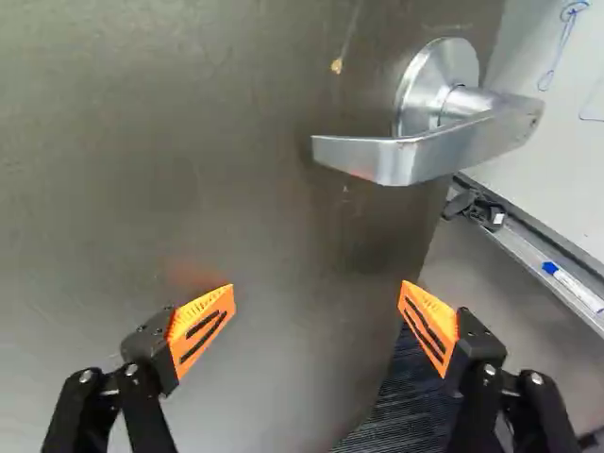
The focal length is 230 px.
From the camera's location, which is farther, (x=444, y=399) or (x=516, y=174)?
(x=444, y=399)

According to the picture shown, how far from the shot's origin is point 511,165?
553mm

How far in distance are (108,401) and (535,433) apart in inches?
7.03

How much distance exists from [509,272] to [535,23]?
663 millimetres

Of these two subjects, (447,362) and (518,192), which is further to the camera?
(518,192)

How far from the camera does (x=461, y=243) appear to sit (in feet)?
3.047

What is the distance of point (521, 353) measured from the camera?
2.327ft

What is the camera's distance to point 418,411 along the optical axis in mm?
822

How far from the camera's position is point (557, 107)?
43.2cm

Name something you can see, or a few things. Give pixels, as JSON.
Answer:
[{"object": "whiteboard", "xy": [566, 131]}, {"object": "marker", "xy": [576, 289]}]

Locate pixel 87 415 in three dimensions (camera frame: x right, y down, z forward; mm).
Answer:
(-88, 71, 84)

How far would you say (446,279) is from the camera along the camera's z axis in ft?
3.405

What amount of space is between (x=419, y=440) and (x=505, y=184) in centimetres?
86.7

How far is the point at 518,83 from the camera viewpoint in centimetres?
50.0

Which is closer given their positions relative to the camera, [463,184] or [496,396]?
[496,396]

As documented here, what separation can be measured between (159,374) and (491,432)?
0.462ft

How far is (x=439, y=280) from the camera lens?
1.096 metres

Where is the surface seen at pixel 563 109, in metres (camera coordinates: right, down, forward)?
(0.500, -0.250, 0.421)
